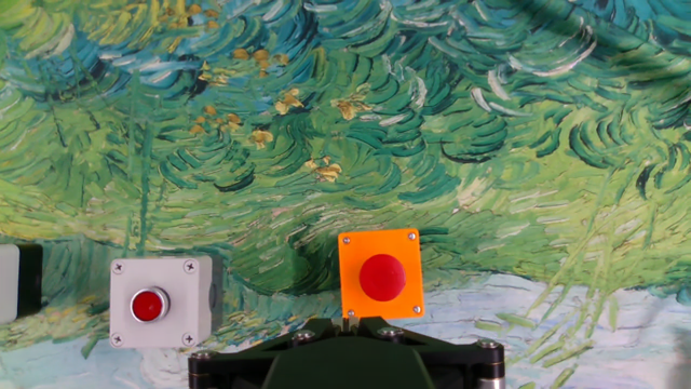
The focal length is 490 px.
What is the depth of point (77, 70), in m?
0.507
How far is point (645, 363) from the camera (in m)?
0.486
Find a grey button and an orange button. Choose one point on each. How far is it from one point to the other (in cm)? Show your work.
Grey button: pixel (160, 303), depth ≈ 40.1 cm
Orange button: pixel (380, 275), depth ≈ 41.0 cm
Offset in the image plane ≈ 18.2 cm
Depth offset = 41.0 − 40.1 = 0.9 cm
Total distance = √(offset in the image plane² + depth offset²) = √(18.2² + 0.9²) = 18.2 cm
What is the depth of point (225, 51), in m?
0.509
